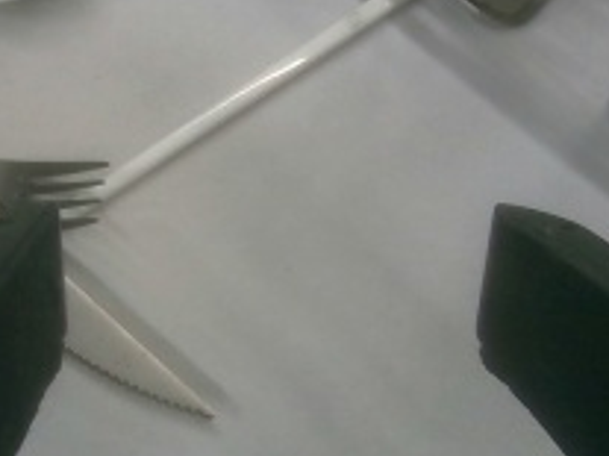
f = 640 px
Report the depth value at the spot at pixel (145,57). approx. 20.4 cm
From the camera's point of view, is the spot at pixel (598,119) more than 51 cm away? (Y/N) N
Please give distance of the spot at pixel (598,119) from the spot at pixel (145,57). approx. 14.4 cm
